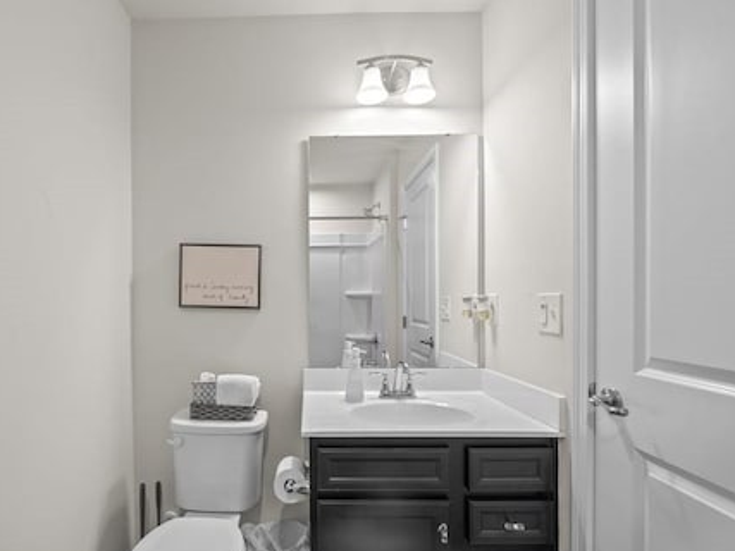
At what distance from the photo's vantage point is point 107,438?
1.83 m

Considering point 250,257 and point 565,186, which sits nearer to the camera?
point 565,186

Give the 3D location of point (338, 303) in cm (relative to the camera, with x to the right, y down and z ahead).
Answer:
(-14, 13, 225)

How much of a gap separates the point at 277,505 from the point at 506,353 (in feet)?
3.85

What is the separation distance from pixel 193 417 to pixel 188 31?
167 centimetres

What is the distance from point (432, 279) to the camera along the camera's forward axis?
2296 millimetres

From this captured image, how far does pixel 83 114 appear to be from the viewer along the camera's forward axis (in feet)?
5.58

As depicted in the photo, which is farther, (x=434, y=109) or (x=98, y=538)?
(x=434, y=109)

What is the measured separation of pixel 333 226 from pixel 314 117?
49cm

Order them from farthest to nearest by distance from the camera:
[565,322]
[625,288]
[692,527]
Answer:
[565,322], [625,288], [692,527]

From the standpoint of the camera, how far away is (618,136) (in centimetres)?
137

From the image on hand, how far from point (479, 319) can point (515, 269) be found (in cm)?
33

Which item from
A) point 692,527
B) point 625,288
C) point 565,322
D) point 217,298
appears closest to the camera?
point 692,527

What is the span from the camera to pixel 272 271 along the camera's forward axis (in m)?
2.24

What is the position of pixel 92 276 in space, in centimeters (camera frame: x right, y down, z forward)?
(-101, 0, 174)

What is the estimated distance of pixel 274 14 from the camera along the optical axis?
89.5 inches

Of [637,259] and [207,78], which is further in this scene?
[207,78]

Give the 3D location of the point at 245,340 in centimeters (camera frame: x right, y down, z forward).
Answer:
(-55, 29, 220)

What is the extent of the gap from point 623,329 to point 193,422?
58.2 inches

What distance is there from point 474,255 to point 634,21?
1105mm

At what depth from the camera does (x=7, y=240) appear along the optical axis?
1.23m

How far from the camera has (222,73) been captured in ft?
7.37

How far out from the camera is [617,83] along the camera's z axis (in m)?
1.38
